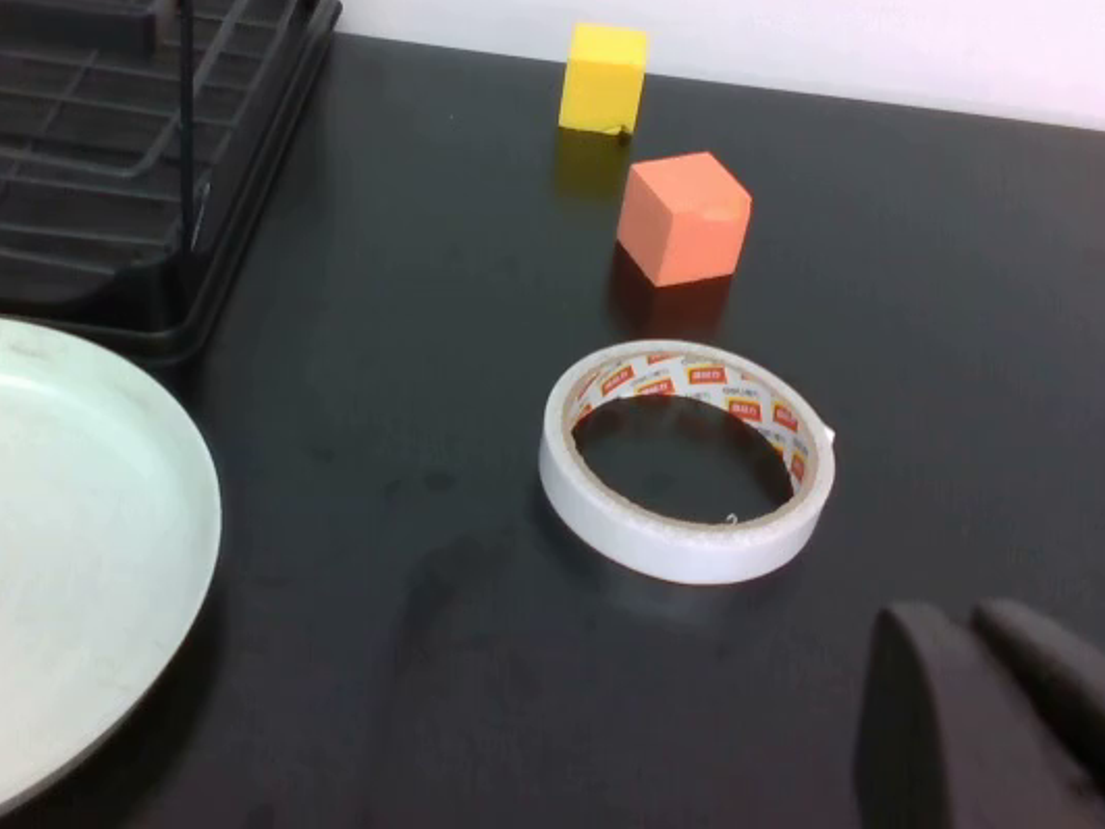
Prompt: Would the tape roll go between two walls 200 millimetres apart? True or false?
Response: True.

